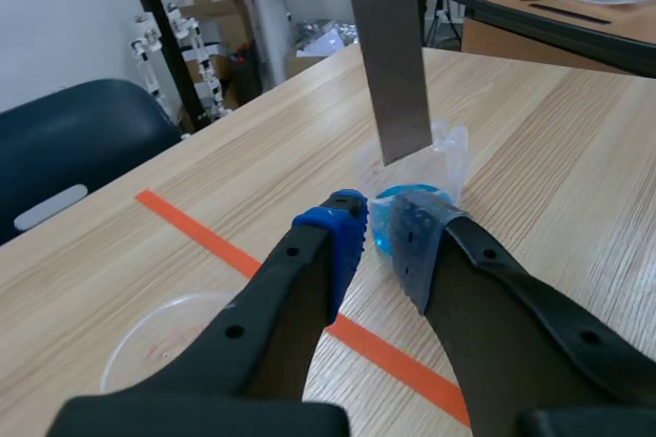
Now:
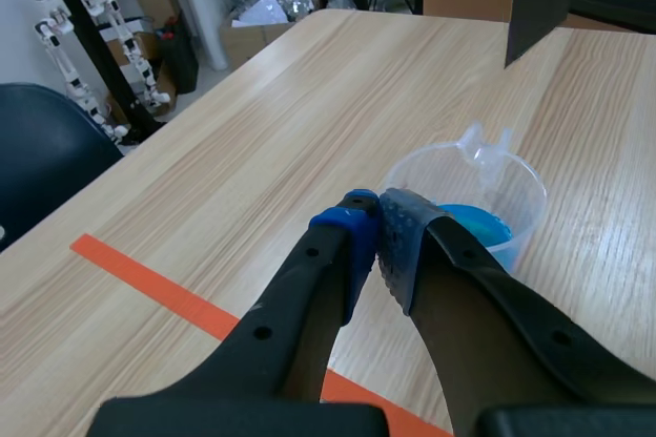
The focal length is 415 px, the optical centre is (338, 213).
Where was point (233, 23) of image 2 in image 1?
[298, 53]
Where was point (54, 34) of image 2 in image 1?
[145, 51]
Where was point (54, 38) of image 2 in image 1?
[144, 54]
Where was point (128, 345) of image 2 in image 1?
[165, 261]
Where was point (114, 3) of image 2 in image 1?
[197, 29]
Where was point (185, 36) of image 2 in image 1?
[254, 61]
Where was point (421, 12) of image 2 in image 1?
[460, 49]
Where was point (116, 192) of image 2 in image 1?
[173, 163]
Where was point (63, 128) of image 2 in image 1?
[142, 116]
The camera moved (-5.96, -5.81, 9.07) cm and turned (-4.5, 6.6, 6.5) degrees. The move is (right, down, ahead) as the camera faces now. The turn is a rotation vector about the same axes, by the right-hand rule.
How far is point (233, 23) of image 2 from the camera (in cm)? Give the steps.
In image 1: (298, 53)
Lens distortion: small
With the camera's turn undone = (298, 53) rotated by (4.5, -6.6, -6.5) degrees = (226, 19)
Shift in x = 226 − 233 = -7 px, too small to triangulate
Depth ≈ 215.1 cm
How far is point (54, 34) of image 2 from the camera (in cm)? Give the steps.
In image 1: (145, 51)
Lens distortion: small
With the camera's turn undone = (145, 51) rotated by (4.5, -6.6, -6.5) degrees = (54, 28)
Shift in y = 28 − 34 = -6 px, too small to triangulate
Depth ≈ 142.3 cm
